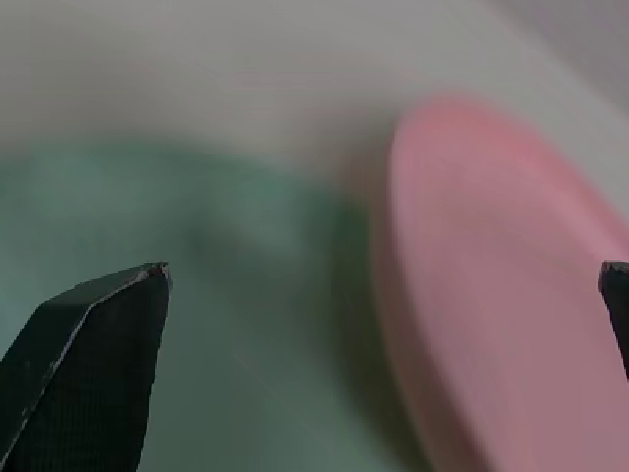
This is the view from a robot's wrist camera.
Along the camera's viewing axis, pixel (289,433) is 6 in out.
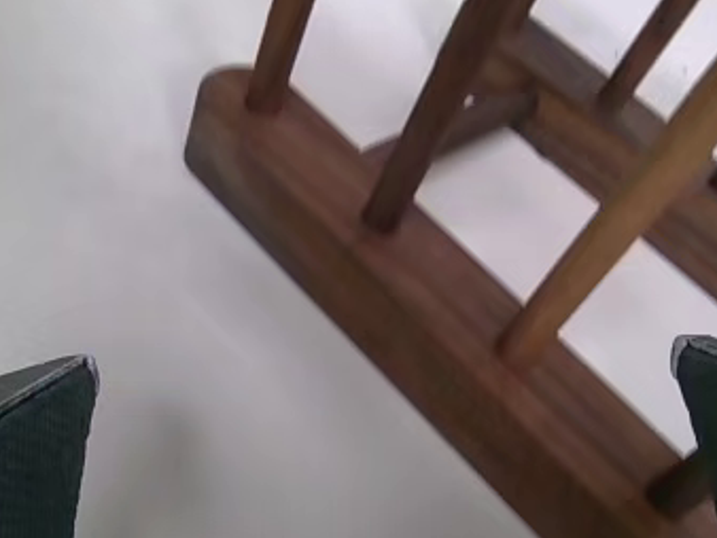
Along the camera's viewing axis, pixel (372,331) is 7 in out.
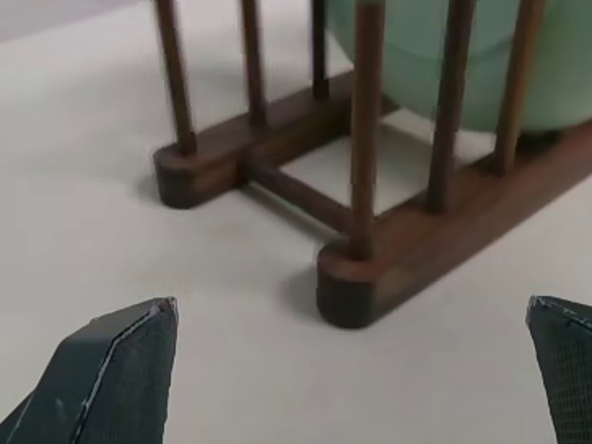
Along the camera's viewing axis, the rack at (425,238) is 8 in out.
